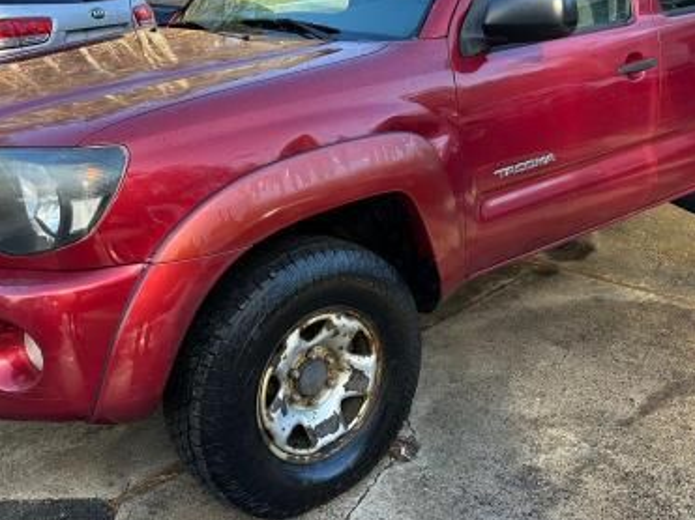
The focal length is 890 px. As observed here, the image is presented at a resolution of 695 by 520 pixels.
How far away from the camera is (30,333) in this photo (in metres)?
2.23

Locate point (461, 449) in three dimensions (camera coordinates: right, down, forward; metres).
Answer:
(0.39, 0.64, 3.03)

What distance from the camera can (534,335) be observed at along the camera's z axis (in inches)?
151

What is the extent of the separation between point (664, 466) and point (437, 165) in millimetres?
1215

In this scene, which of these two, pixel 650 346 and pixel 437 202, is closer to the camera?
pixel 437 202

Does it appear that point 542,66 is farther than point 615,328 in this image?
No

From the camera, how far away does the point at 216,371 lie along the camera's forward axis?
7.82ft

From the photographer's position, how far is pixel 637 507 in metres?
2.66

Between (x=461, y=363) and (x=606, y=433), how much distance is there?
72 centimetres

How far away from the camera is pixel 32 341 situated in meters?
2.28

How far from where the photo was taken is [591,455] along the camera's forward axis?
2939 mm

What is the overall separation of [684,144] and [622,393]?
1.16 metres

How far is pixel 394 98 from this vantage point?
2680 mm

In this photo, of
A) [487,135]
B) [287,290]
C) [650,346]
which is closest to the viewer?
[287,290]

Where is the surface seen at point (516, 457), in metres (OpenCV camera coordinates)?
(0.56, 0.65, 2.96)

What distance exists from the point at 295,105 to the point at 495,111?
2.64ft

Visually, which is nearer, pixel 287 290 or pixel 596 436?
pixel 287 290

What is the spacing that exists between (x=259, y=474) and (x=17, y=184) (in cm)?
103

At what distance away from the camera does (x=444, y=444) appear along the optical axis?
10.1 ft

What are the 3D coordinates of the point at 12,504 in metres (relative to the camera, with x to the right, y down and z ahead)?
(-1.05, 0.77, 2.89)

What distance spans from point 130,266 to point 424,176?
3.15ft

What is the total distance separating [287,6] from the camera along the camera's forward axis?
3371 mm

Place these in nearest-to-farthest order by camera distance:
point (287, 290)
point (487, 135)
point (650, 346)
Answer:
point (287, 290), point (487, 135), point (650, 346)
